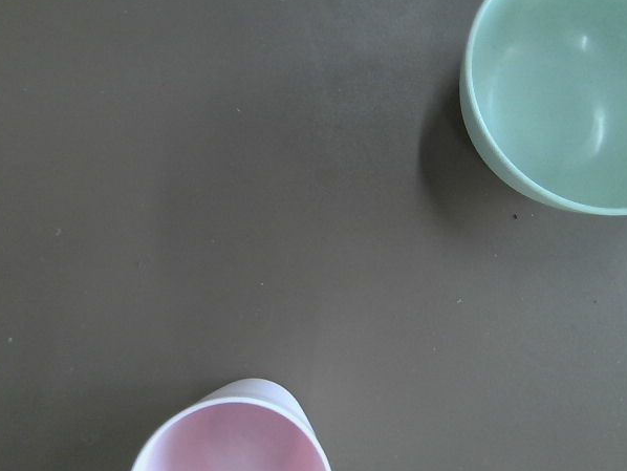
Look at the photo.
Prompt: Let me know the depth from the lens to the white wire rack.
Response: not found

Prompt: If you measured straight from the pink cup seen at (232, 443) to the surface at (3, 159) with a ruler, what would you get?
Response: about 19.9 centimetres

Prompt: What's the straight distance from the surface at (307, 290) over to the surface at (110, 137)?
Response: about 13.9 centimetres

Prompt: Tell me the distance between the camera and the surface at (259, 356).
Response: about 26.5 centimetres

